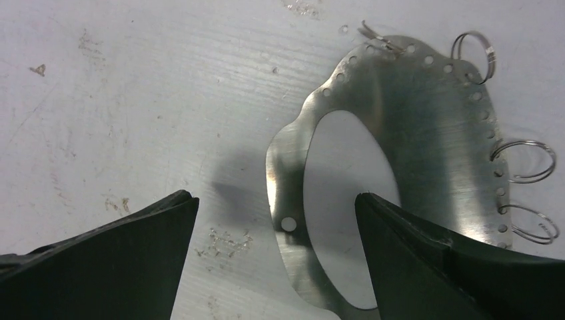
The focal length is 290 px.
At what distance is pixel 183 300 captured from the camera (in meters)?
0.187

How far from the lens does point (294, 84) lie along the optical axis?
148 millimetres

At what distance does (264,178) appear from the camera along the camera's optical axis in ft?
0.528

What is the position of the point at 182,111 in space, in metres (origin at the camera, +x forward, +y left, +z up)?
(0.161, 0.055, 0.027)

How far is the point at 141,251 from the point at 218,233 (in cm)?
8.3

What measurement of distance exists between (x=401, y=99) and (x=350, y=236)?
0.077 meters

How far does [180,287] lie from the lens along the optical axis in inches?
7.30

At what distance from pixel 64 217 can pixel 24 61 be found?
10.0cm

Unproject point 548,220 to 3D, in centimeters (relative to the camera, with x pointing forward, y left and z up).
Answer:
(14.0, -13.2, -3.0)

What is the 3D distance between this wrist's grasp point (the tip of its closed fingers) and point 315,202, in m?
0.025

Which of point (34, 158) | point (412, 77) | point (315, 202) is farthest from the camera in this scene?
point (34, 158)

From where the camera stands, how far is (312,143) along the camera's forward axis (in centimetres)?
15.2

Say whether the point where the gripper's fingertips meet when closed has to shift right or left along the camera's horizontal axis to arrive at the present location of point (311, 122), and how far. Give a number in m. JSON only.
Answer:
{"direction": "right", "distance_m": 0.019}

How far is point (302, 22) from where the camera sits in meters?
0.141

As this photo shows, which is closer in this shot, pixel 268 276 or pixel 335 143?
pixel 335 143

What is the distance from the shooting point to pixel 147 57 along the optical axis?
158 mm

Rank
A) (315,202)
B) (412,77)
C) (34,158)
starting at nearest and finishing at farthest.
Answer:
1. (412,77)
2. (315,202)
3. (34,158)

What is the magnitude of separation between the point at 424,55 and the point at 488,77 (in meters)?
0.031

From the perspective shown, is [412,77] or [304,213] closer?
[412,77]

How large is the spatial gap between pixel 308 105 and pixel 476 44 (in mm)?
81

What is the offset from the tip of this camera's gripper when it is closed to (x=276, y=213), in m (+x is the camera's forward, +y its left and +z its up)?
(0.015, -0.001, -0.012)

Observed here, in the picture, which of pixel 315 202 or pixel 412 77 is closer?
pixel 412 77

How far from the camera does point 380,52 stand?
0.453 ft

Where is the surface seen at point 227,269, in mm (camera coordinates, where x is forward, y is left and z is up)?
(176, 32, -67)

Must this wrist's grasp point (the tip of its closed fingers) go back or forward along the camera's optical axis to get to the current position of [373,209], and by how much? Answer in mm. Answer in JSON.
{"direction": "back", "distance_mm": 31}

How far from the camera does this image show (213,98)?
0.157 meters

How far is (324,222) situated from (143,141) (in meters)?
0.114
